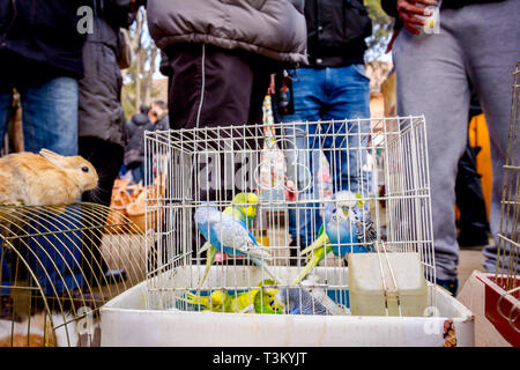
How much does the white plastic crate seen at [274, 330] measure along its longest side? 18.7 in
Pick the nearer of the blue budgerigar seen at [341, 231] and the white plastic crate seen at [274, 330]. the white plastic crate
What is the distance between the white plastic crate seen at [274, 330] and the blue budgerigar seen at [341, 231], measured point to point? 7.6 in
